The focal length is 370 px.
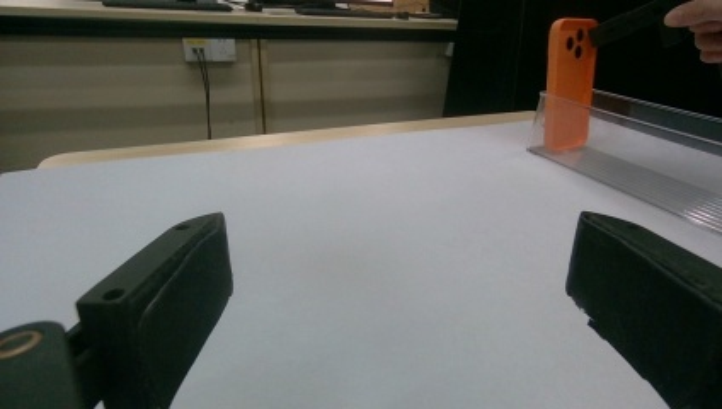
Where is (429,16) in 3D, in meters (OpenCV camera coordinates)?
(0.344, -0.921, 1.802)

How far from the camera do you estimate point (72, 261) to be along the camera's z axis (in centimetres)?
23.4

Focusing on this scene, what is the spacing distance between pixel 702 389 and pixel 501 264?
0.203 metres

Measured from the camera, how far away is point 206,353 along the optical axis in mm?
182

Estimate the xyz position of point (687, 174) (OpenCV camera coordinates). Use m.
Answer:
(0.294, -0.026, 0.329)

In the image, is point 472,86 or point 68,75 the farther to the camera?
point 472,86

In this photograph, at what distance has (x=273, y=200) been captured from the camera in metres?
0.317

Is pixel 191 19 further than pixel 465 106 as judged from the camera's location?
No

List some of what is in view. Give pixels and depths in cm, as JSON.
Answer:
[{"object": "tray", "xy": [647, 161], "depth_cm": 35.0}, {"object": "case", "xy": [569, 77], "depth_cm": 44.4}]

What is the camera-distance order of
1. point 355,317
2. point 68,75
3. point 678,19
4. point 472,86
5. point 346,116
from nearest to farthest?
point 355,317
point 678,19
point 68,75
point 472,86
point 346,116

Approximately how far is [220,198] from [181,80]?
1.177 meters

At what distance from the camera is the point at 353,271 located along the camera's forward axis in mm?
243

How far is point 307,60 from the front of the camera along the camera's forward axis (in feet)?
4.837

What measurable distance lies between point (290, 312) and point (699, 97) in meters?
1.287

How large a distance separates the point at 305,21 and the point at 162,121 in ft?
2.082

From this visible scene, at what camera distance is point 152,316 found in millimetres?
62

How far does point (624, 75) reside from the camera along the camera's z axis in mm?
1146

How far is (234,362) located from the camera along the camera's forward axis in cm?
17.9
